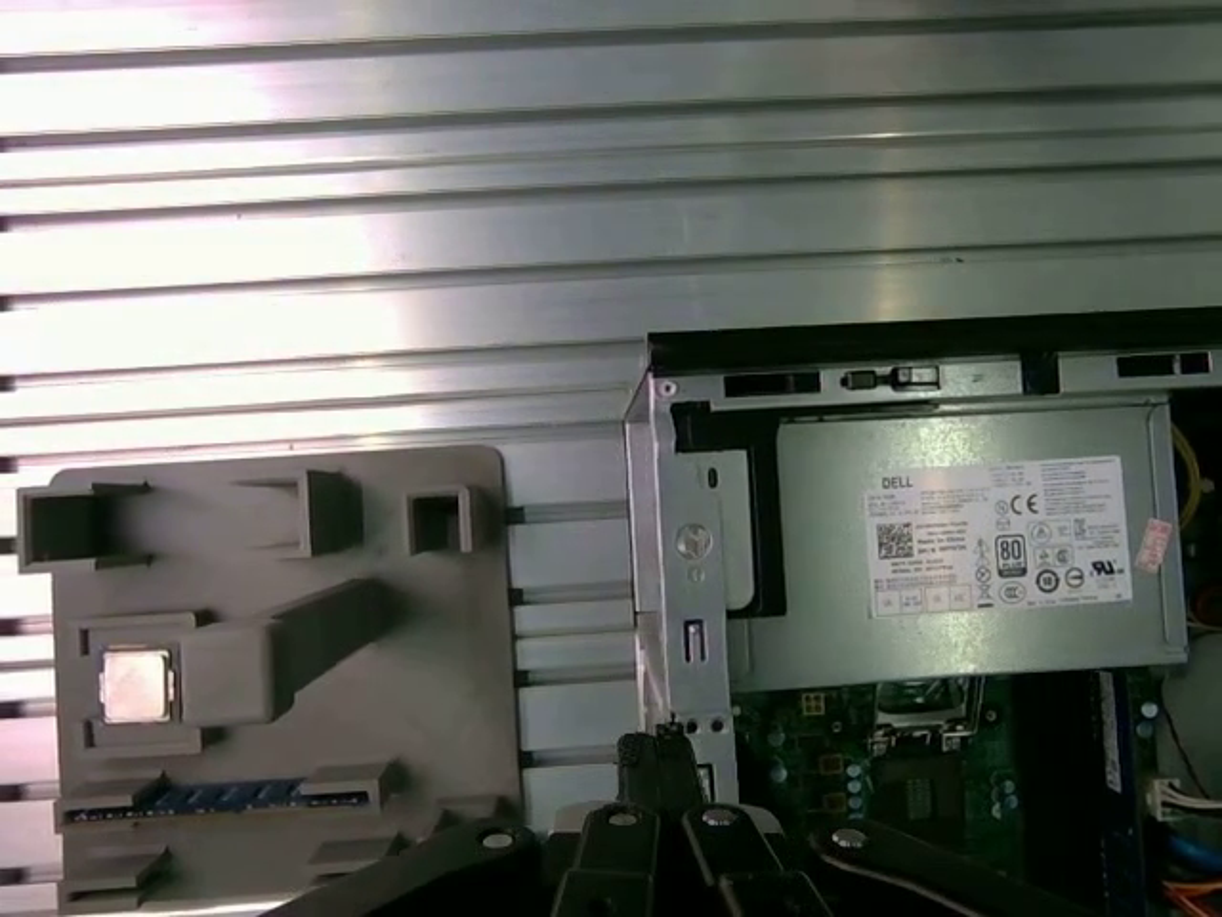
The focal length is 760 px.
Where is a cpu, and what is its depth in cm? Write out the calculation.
Location: (132, 682)
Opposite edges: (137, 648), (137, 723)
Size in pixels = 723 - 648 = 75 px
Physical size ~ 3.4 cm
Distance = focal length * physical size / size in pixels = 760 * 3.4 / 75 = 34.5 cm
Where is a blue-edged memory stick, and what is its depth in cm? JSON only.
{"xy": [230, 799], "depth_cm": 34.3}
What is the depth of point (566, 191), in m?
0.380
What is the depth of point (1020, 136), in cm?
38.6
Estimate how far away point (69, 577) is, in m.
0.362
